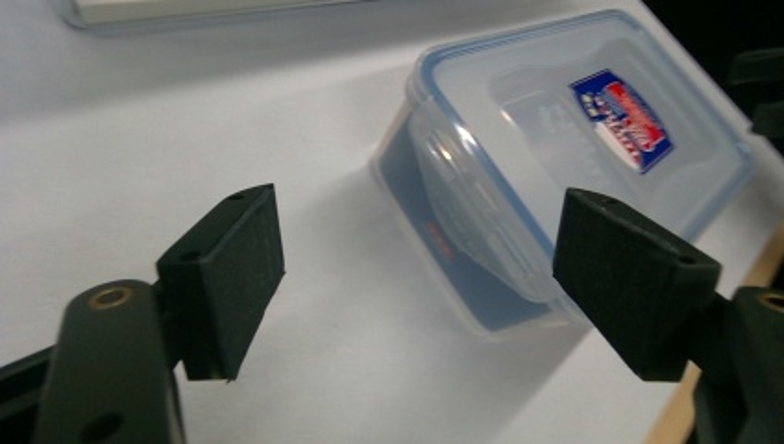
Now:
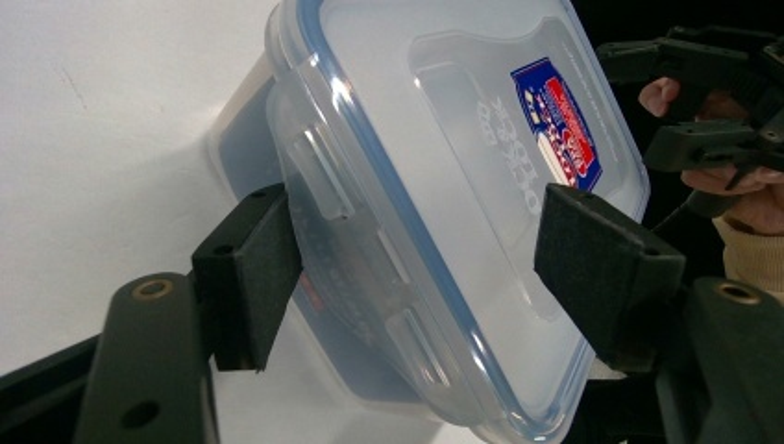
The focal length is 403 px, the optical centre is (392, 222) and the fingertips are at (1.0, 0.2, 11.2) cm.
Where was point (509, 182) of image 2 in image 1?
[568, 154]
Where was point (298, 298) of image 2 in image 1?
[433, 255]
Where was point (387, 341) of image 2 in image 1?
[494, 255]
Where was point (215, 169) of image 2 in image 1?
[379, 181]
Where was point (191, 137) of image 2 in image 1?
[362, 163]
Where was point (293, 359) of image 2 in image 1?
[429, 302]
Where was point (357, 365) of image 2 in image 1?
[481, 299]
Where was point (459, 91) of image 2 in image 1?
[526, 103]
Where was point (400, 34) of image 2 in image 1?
[482, 76]
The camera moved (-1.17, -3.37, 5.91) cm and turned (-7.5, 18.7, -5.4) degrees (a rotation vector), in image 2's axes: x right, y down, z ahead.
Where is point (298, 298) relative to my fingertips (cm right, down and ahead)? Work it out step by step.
Match in image 1: (433, 255)
Lens distortion: small
Corrected for the turn = (433, 255) rotated by (7.5, -18.7, 5.4) degrees = (299, 199)
Disparity in y = 199 − 298 = -99 px
Pixels from centre = 199 − 222 = -23 px
Depth = (focal length × move down − pixels from centre × move ahead) ÷ disparity = (403 × (-3.37) − (-23) × 5.91) ÷ (-99) = (-1358.11 − (-135.93)) ÷ (-99) = -1222.18 ÷ (-99) = 12.3 cm
Right of the camera = (x − centre x) × depth ÷ focal length = (298 − 392) × 12.3 ÷ 403 = -2.9 cm
Down from the camera = (y − centre y) × depth ÷ focal length = (298 − 222) × 12.3 ÷ 403 = 2.3 cm
From the fingertips = (right, down, depth) − fingertips = (-2.9, 2.3, 12.3) − (1.0, 0.2, 11.2) = (-3.9, 2.1, 1.1) cm
Between the fingers? no
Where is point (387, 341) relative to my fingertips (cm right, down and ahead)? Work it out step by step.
Match in image 1: (494, 255)
Lens distortion: small
Corrected for the turn = (494, 255) rotated by (7.5, -18.7, 5.4) degrees = (359, 205)
Disparity in y = 205 − 341 = -136 px
Pixels from centre = 205 − 222 = -17 px
Depth = (focal length × move down − pixels from centre × move ahead) ÷ disparity = (403 × (-3.37) − (-17) × 5.91) ÷ (-136) = (-1358.11 − (-100.47)) ÷ (-136) = -1257.64 ÷ (-136) = 9.2 cm
Right of the camera = (x − centre x) × depth ÷ focal length = (387 − 392) × 9.2 ÷ 403 = -0.1 cm
Down from the camera = (y − centre y) × depth ÷ focal length = (341 − 222) × 9.2 ÷ 403 = 2.7 cm
From the fingertips = (right, down, depth) − fingertips = (-0.1, 2.7, 9.2) − (1.0, 0.2, 11.2) = (-1.1, 2.5, -2.0) cm
Between the fingers? no
